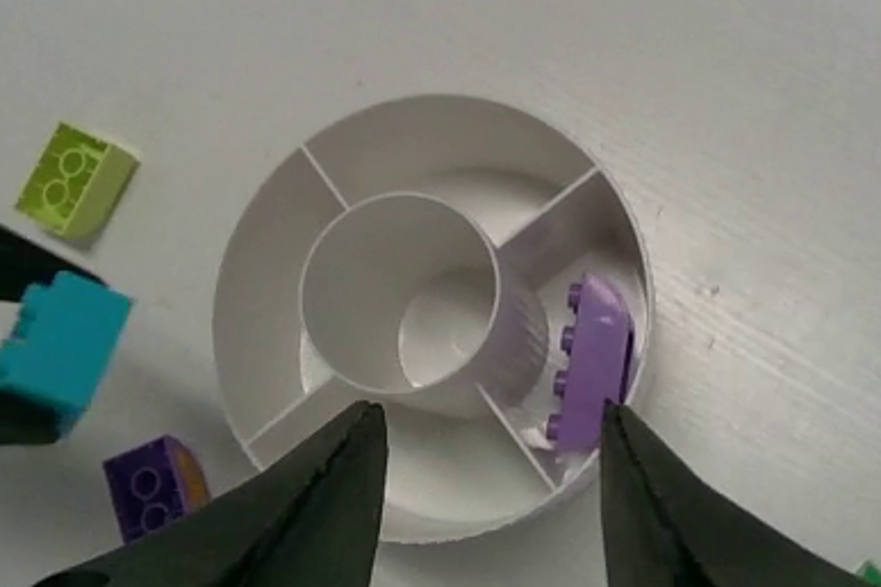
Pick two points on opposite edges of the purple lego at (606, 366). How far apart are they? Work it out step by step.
Physical size ≈ 2.0 cm
Edges: (571, 360), (629, 370)
Apparent size = √((629 − 571)² + (370 − 360)²) = 59 px
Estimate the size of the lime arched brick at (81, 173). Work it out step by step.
Physical size ≈ 4.8 cm
Edges: (50, 232), (100, 139)
Apparent size = √((100 − 50)² + (232 − 139)²) = 106 px
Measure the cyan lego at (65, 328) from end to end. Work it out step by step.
Physical size ≈ 3.2 cm
Edges: (33, 399), (88, 281)
Apparent size = √((88 − 33)² + (399 − 281)²) = 130 px
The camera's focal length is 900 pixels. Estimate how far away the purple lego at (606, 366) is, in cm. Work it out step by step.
Depth = focal length × physical size / apparent size = 900 × 2.0 / 59 = 30.5 cm
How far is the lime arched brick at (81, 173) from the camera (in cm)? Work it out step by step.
Depth = focal length × physical size / apparent size = 900 × 4.8 / 106 = 40.8 cm
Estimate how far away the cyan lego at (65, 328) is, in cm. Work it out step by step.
Depth = focal length × physical size / apparent size = 900 × 3.2 / 130 = 22.2 cm
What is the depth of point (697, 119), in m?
0.381
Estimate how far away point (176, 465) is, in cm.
37.2
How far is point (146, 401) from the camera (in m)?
0.401
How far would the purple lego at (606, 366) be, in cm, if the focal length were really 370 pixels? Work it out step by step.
Depth = focal length × physical size / apparent size = 370 × 2.0 / 59 = 12.5 cm
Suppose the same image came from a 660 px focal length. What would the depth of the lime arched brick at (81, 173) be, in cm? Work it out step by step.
Depth = focal length × physical size / apparent size = 660 × 4.8 / 106 = 29.9 cm
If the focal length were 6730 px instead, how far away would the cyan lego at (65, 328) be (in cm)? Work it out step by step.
Depth = focal length × physical size / apparent size = 6730 × 3.2 / 130 = 165.7 cm
